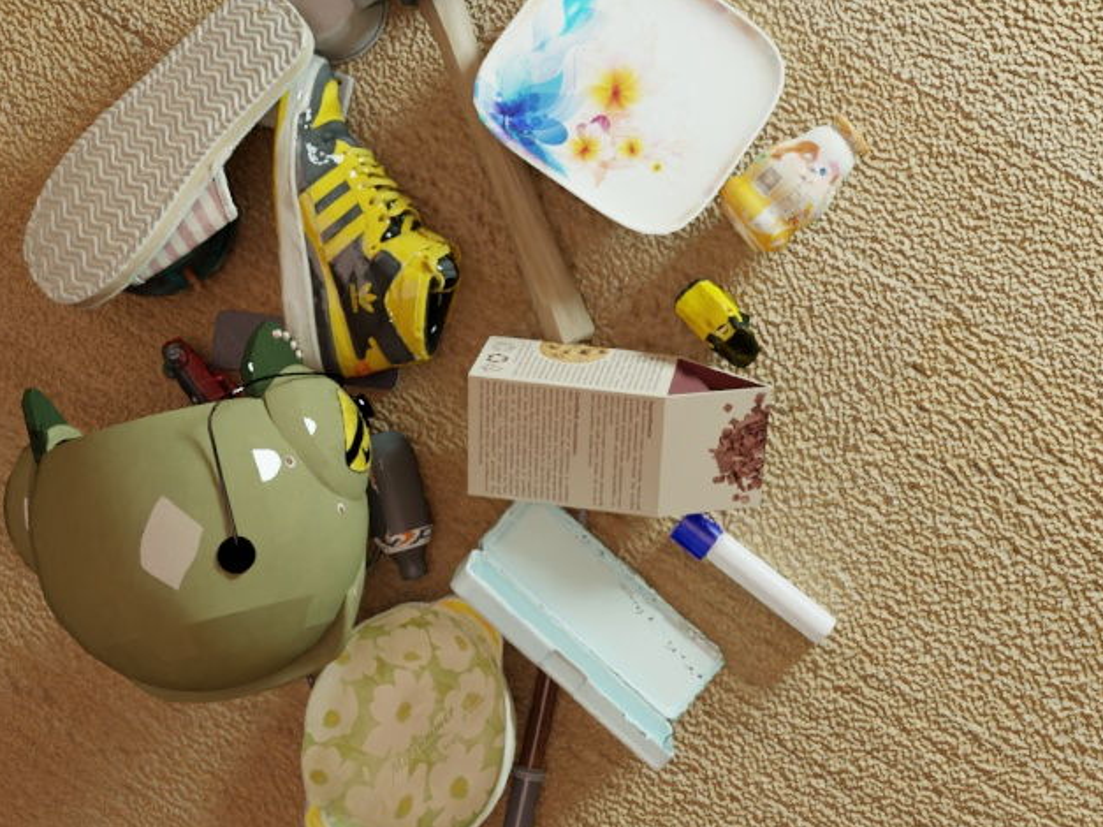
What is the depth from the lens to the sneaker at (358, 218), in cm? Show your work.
Opposite edges: (319, 56), (344, 377)
Actual span parallel to the image plane ≈ 23.3 cm
Apparent span = √((344 − 319)² + (377 − 56)²) = 322 px
Focal length ≈ 1610 px
Distance = focal length × actual span / apparent span = 1610 × 23.3 / 322 = 116.5 cm
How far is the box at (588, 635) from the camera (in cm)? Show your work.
Opposite edges: (487, 530), (688, 708)
Actual span parallel to the image plane ≈ 19.0 cm
Apparent span = √((688 − 487)² + (708 − 530)²) = 268 px
Distance = focal length × actual span / apparent span = 1610 × 19.0 / 268 = 114.1 cm
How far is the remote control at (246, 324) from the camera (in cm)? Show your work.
Opposite edges: (209, 349), (399, 372)
Actual span parallel to the image plane ≈ 14.4 cm
Apparent span = √((399 − 209)² + (372 − 349)²) = 191 px
Distance = focal length × actual span / apparent span = 1610 × 14.4 / 191 = 121.4 cm
